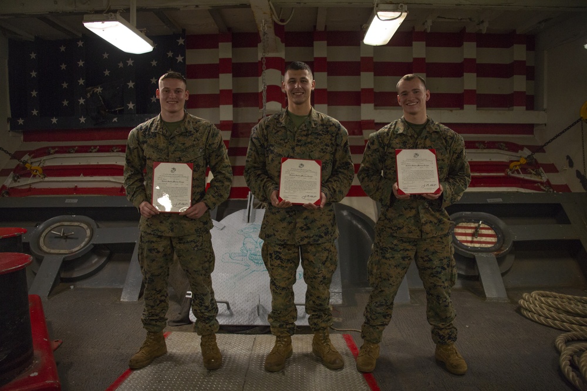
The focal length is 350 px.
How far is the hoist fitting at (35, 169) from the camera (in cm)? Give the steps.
Edge pixels: (24, 164), (45, 176)
Actual size ≈ 30.7 cm
Size in pixels = √((45 - 24)² + (176 - 164)²) = 24 px
Distance from the camera = focal length × actual size / size in pixels = 350 × 30.7 / 24 = 447.7 cm
